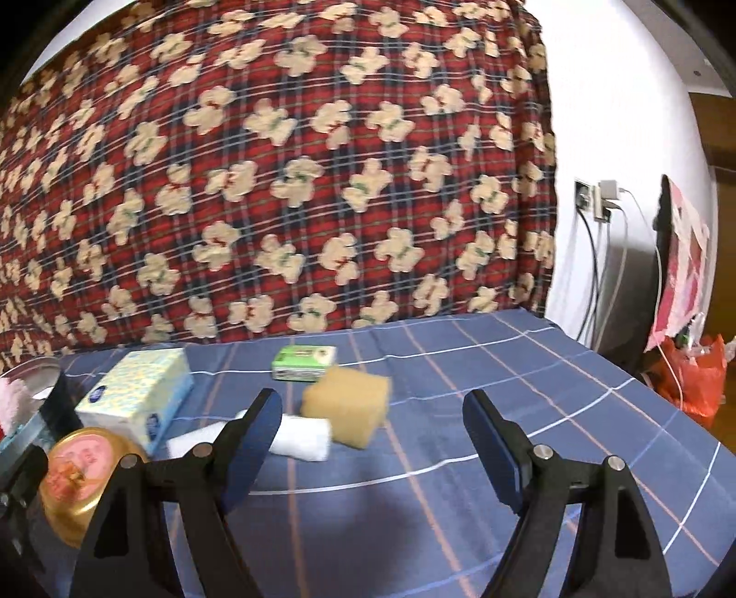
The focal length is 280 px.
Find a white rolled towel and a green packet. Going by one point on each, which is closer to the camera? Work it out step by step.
White rolled towel: at (305, 436), depth ≈ 20.0 cm
Green packet: at (303, 363), depth ≈ 31.1 cm
Depths: 20.0 < 31.1
Closer: white rolled towel
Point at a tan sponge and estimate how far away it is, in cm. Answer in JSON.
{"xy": [351, 405], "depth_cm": 21.9}
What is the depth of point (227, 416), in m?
0.249
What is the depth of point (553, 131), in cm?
37.7
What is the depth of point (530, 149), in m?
0.398
